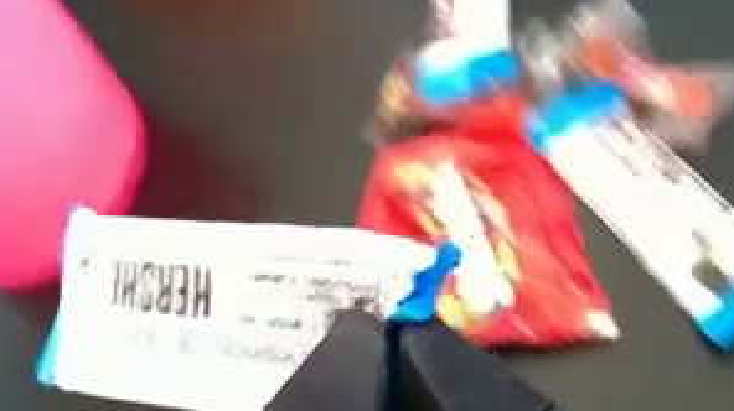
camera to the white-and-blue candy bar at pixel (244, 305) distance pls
120 millimeters
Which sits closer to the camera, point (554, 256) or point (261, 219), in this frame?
point (554, 256)
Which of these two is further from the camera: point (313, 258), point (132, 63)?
point (132, 63)
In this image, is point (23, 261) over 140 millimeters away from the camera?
yes
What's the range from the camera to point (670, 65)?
274 millimeters
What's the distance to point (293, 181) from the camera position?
306 millimeters
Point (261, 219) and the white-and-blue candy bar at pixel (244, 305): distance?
187 millimeters
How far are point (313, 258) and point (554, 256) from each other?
152 millimeters
